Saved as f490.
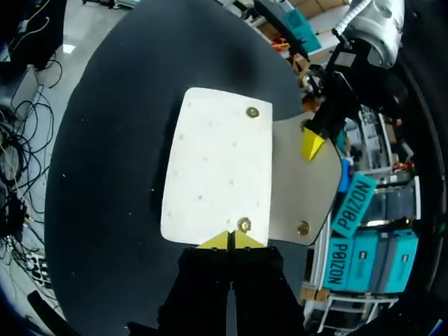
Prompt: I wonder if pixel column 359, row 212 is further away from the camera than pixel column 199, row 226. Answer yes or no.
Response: yes

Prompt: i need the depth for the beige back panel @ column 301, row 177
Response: approx. 20.5 cm

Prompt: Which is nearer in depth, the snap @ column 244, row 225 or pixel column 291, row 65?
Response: the snap @ column 244, row 225

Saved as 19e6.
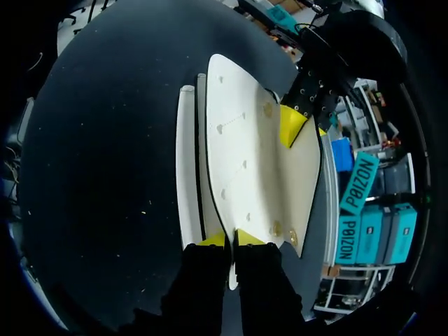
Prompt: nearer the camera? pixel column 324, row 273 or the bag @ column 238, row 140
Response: the bag @ column 238, row 140

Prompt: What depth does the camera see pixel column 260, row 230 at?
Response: approx. 13.5 cm

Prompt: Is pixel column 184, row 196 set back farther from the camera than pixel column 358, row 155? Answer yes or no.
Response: no

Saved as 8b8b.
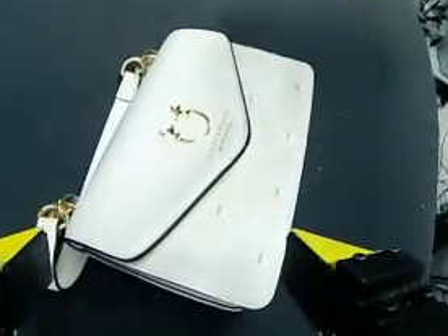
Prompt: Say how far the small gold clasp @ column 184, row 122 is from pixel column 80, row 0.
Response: approx. 23.3 cm

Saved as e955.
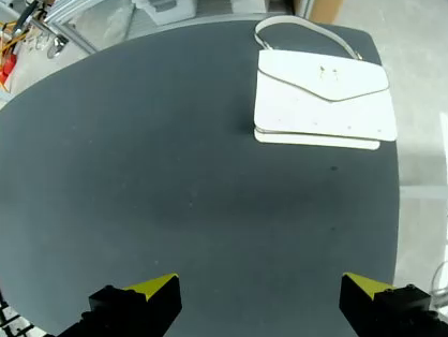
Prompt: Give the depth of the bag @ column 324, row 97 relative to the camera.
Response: approx. 26.0 cm

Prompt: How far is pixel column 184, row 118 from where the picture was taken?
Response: approx. 35.4 cm

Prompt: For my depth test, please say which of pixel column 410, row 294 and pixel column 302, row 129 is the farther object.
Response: pixel column 302, row 129

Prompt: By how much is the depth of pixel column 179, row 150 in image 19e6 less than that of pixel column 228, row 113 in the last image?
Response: 21.1 cm

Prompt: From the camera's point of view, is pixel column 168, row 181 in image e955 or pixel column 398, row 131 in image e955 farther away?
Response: pixel column 398, row 131 in image e955

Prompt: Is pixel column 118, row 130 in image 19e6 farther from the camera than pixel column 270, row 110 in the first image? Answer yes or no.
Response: no

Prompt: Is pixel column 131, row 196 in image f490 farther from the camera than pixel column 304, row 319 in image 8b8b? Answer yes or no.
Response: no

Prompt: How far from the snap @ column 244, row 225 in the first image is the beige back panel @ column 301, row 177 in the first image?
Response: approx. 9.8 cm

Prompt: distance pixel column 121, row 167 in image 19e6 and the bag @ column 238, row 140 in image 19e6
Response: approx. 10.1 cm

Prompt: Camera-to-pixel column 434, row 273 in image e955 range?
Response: approx. 80.8 cm

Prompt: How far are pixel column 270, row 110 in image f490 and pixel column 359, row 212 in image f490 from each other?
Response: approx. 81.5 cm

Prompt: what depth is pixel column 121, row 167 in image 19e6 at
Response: approx. 9.5 cm

